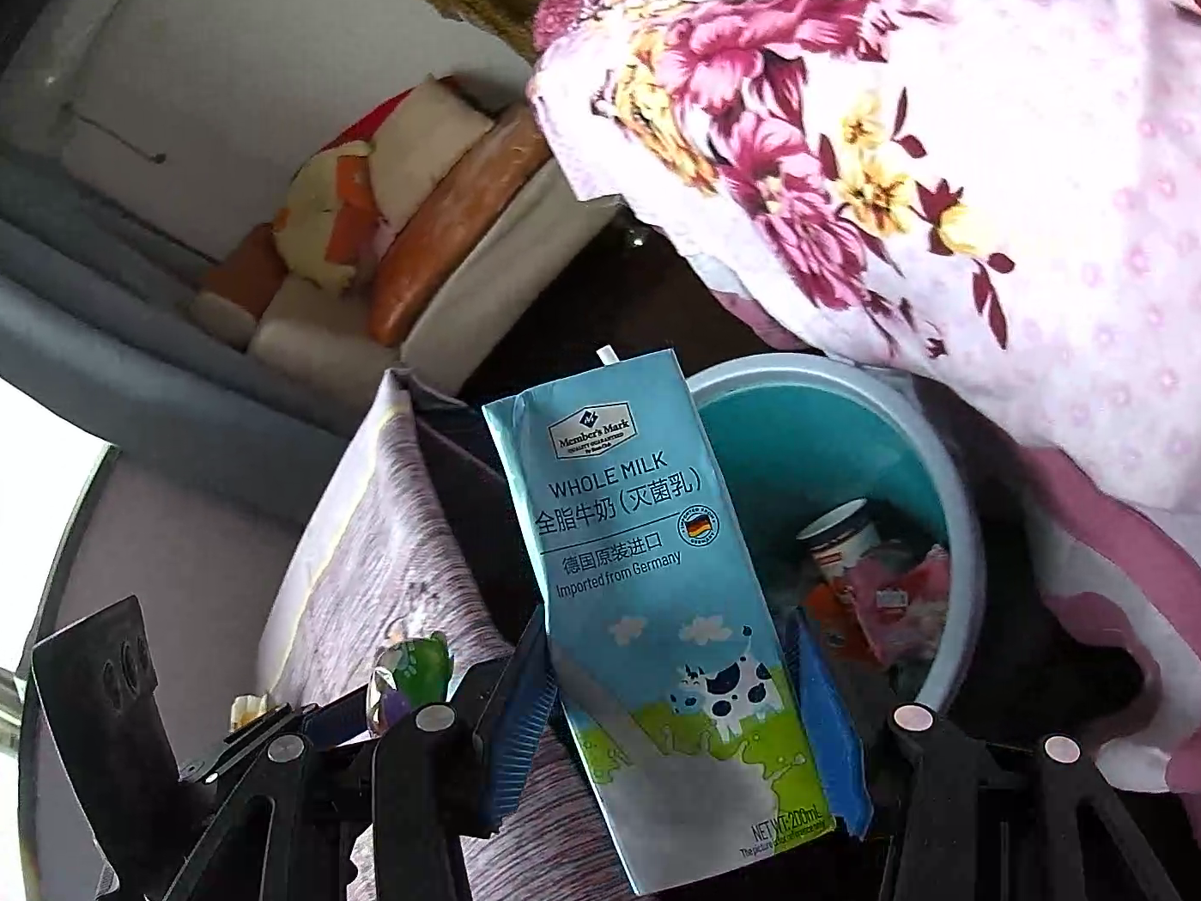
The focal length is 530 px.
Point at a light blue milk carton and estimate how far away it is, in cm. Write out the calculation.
Location: (676, 693)
Edge pixels: (551, 654), (760, 589)
Span in pixels = sqrt((760 - 551)^2 + (654 - 589)^2) = 219 px
Physical span ≈ 4.7 cm
Depth = focal length * physical span / span in pixels = 530 * 4.7 / 219 = 11.4 cm
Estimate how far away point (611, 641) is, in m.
0.11
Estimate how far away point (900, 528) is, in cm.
37.9
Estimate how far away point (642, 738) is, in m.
0.10
